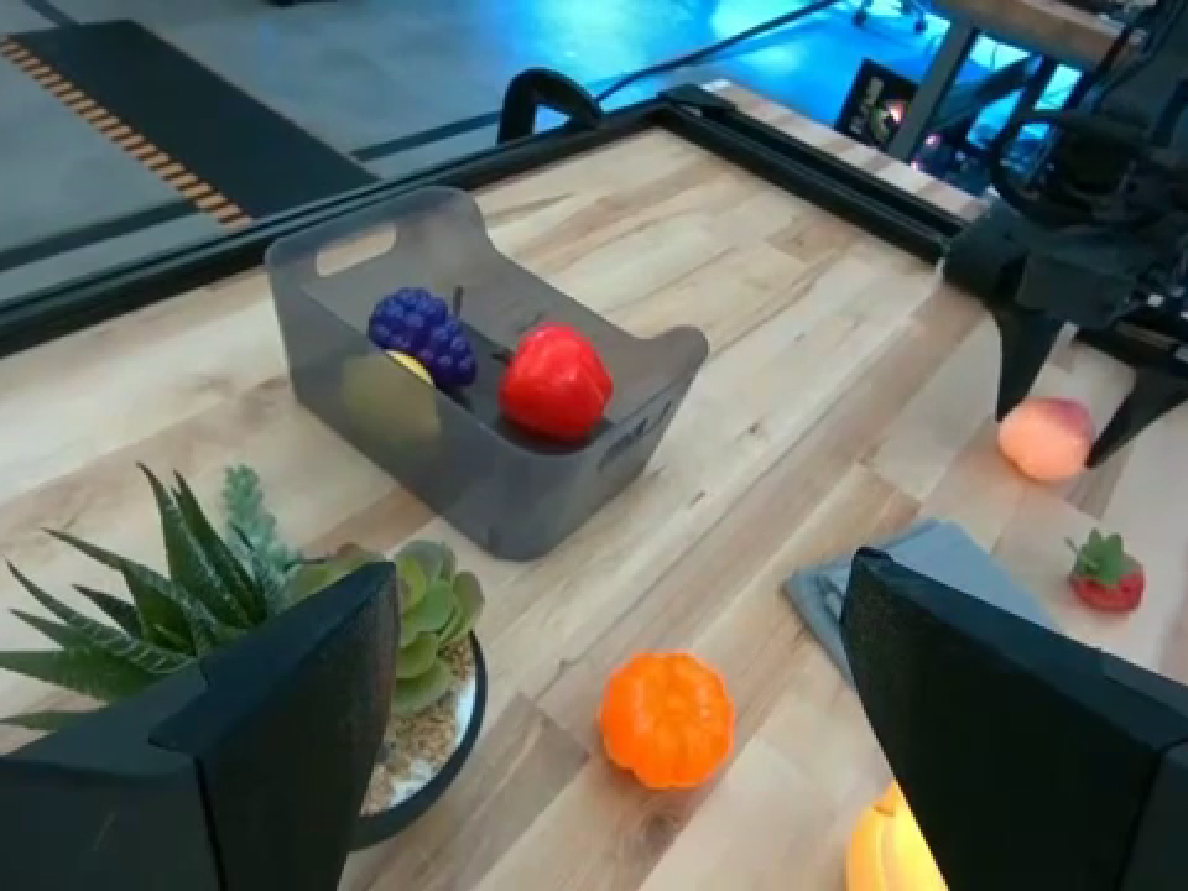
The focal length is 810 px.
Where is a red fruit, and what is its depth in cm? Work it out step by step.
Pixel: (1110, 572)
Opposite edges: (1107, 538), (1107, 610)
Size in the image = 610 - 538 = 72 px
Actual size ≈ 3.8 cm
Distance = focal length × actual size / size in the image = 810 × 3.8 / 72 = 42.8 cm
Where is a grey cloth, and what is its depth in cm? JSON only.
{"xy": [934, 545], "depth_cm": 42.1}
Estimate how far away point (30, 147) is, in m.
2.26
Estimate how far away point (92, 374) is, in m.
0.42
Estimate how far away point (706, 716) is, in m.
0.30
